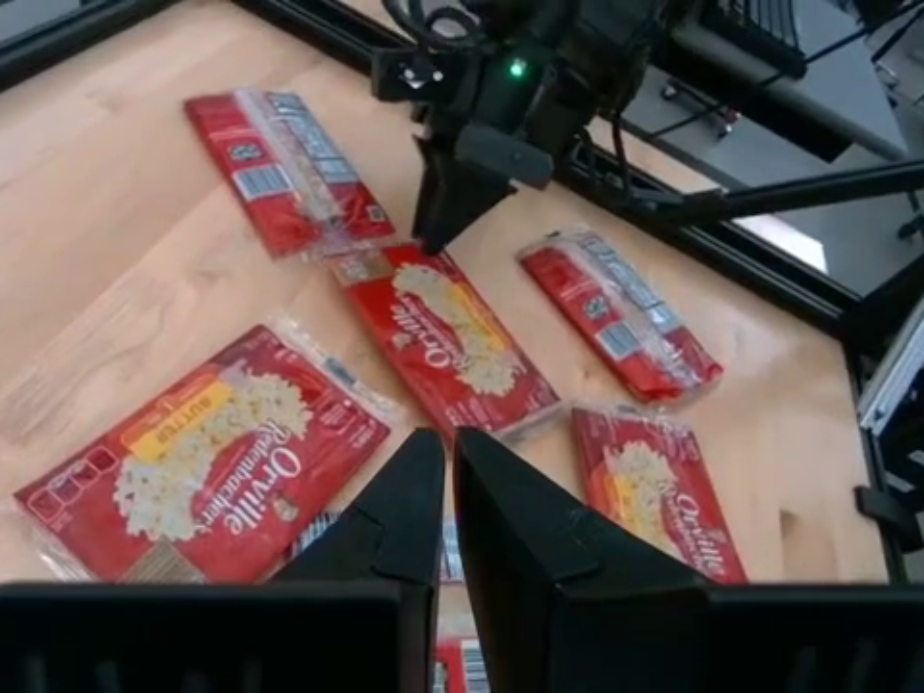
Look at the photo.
The distance from the fingertips to the packet at pixel [482, 387] is 29.3 cm.
The distance from the fingertips to the popcorn bag at pixel [289, 172] is 39.1 cm.
